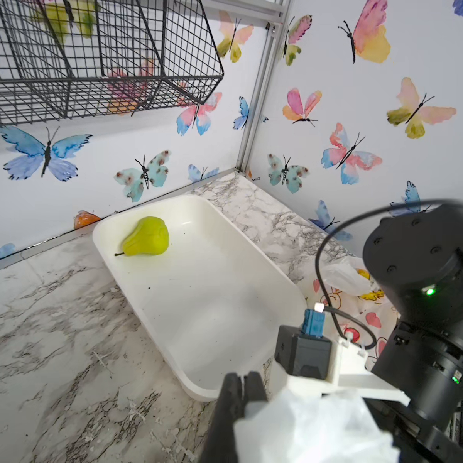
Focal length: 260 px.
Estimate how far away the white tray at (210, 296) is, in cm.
46.9
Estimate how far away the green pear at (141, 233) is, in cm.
46.1
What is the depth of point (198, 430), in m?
0.35
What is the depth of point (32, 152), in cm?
41.9
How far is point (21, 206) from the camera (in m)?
0.45
